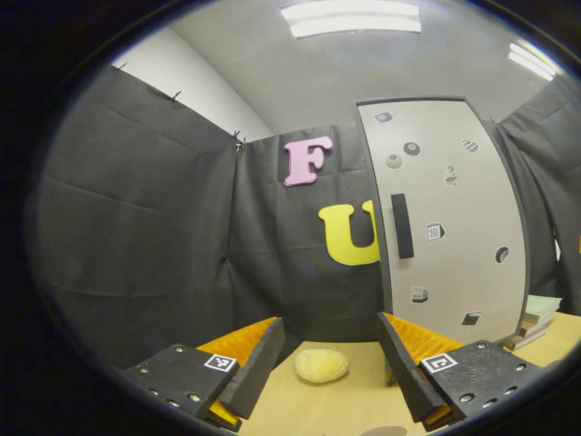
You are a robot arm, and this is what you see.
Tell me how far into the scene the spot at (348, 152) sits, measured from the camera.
36.2 in

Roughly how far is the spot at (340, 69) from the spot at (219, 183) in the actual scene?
66.3 in

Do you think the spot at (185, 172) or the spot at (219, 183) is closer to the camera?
the spot at (185, 172)

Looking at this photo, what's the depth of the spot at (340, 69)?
54.1 in

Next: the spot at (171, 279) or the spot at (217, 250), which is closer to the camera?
the spot at (171, 279)

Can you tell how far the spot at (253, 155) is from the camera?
43.0 in

